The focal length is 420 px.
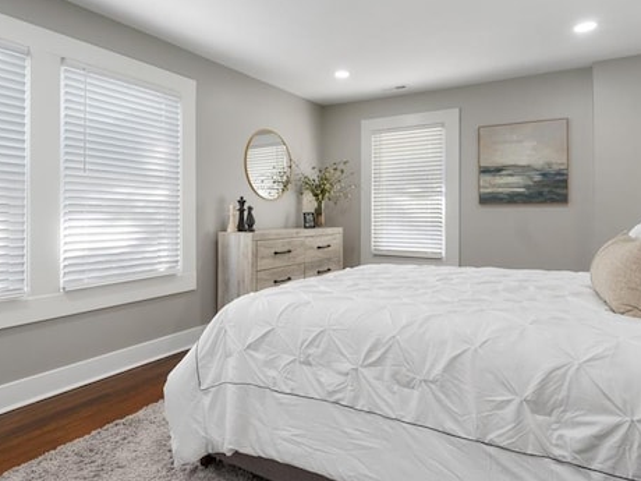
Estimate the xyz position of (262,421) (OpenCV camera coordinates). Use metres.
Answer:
(-0.23, 0.72, 1.71)

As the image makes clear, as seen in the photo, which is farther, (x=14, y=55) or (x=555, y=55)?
(x=555, y=55)

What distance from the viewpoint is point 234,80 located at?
162 inches

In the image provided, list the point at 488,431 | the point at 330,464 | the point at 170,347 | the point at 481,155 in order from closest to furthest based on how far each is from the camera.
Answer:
1. the point at 488,431
2. the point at 330,464
3. the point at 170,347
4. the point at 481,155

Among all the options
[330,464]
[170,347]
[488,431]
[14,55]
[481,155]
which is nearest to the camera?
[488,431]

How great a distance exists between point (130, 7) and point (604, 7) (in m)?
3.27

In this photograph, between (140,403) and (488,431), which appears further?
(140,403)

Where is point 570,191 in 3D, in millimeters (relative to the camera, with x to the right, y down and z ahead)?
(2477, -489, 4100)

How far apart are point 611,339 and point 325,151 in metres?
4.59

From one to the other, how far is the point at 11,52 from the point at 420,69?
328 cm

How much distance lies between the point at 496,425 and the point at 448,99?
4.12m

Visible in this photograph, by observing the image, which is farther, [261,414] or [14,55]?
[14,55]

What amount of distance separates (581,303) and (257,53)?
3182 mm

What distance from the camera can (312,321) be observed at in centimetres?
166

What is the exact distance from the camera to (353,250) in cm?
540

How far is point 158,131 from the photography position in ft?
11.2

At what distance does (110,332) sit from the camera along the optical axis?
10.4 ft

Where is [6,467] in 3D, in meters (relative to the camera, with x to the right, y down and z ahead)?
(-1.44, 1.04, 1.99)

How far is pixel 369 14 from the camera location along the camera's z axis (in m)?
2.90

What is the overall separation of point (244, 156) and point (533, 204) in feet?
9.87

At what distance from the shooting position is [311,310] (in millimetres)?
1702

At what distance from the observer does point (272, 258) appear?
12.8 ft

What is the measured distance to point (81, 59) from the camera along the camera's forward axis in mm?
2831
